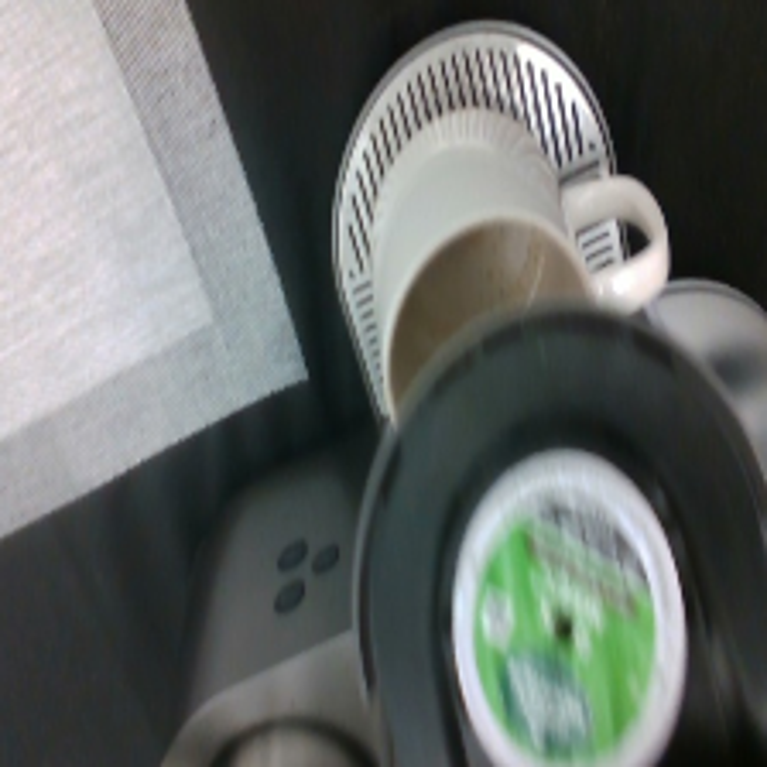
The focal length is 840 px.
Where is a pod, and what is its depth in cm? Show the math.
Position in the image: (573, 607)
Edge pixels: (453, 609), (683, 609)
Size in the image = 683 - 453 = 230 px
Physical size: about 4.9 cm
Depth = focal length * physical size / size in the image = 840 * 4.9 / 230 = 17.9 cm
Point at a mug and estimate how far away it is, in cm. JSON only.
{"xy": [494, 241], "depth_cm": 43.8}
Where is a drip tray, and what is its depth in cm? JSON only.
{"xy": [494, 77], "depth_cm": 41.3}
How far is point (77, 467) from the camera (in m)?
0.507
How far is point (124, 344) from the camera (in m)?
0.481
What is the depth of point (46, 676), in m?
0.558
